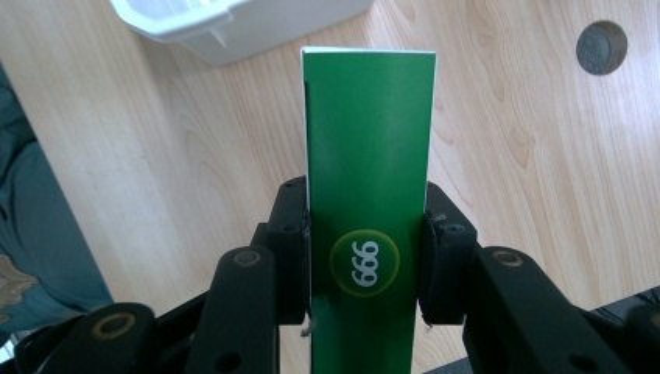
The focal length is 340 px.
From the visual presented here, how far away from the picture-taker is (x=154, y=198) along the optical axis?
30.9 centimetres

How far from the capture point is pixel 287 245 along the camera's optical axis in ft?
0.253

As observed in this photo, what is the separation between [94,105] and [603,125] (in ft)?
1.549

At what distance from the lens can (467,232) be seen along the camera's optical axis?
77mm

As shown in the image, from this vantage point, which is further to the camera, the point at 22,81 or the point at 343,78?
the point at 22,81

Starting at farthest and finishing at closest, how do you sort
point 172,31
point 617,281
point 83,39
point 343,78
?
point 617,281 > point 83,39 > point 172,31 > point 343,78

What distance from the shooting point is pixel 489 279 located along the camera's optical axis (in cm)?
6.7

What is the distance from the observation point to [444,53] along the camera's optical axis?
0.307 meters

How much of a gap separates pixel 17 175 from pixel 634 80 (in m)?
0.657

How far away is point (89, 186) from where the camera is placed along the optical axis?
11.96 inches

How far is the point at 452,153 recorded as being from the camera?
12.56 inches

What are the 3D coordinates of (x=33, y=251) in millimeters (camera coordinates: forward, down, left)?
(379, 73, 334)

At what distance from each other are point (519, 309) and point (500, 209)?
0.302m

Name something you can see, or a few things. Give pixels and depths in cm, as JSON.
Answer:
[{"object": "green box", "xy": [369, 226], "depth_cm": 8.4}]

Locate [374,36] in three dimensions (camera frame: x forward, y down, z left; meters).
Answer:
(0.302, -0.134, -0.040)

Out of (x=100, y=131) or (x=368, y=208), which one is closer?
(x=368, y=208)

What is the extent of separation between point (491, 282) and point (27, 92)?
15.07 inches

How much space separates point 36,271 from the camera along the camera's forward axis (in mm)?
382
